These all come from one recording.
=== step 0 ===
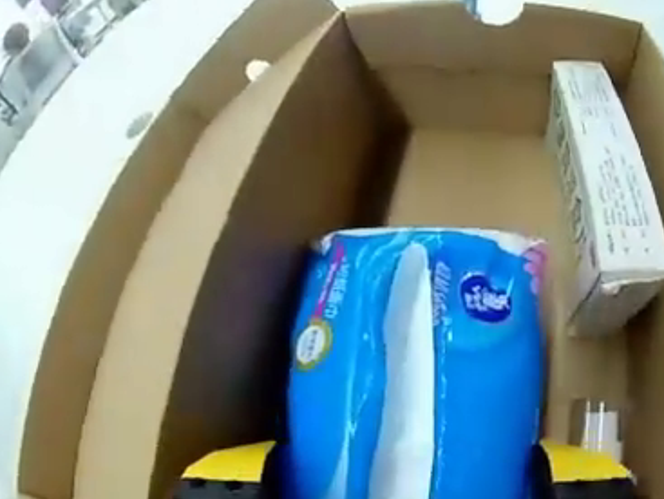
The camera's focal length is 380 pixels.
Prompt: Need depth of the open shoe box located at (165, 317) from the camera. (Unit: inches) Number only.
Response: 5.0

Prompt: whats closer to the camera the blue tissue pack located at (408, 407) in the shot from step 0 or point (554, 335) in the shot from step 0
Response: blue tissue pack located at (408, 407) in the shot from step 0

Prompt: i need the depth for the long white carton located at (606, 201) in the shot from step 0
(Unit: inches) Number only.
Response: 4.2

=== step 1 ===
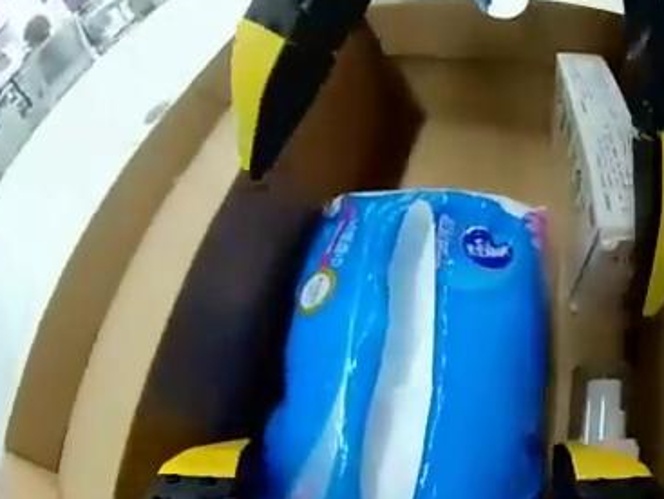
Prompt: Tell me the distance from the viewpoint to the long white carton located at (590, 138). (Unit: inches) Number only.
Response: 4.7

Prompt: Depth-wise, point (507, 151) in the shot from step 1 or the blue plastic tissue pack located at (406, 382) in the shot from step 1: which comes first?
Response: blue plastic tissue pack located at (406, 382) in the shot from step 1

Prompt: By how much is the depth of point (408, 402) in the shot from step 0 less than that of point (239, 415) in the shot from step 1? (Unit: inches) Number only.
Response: 1.0

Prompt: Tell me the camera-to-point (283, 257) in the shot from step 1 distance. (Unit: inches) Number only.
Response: 5.8

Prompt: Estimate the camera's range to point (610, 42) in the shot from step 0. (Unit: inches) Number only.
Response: 5.0

